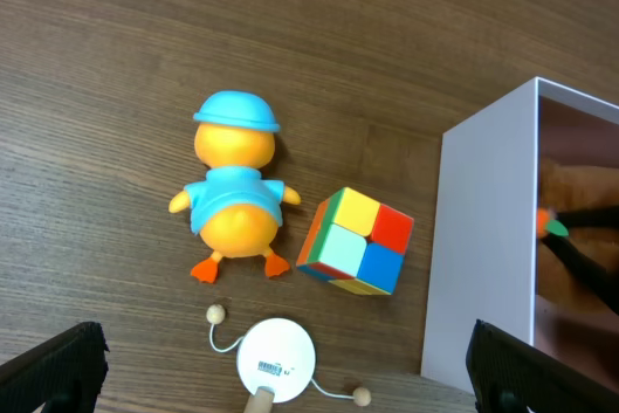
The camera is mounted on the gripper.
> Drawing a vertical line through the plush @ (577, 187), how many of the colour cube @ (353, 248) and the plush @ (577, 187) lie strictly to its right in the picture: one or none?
none
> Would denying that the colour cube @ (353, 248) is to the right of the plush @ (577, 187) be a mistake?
no
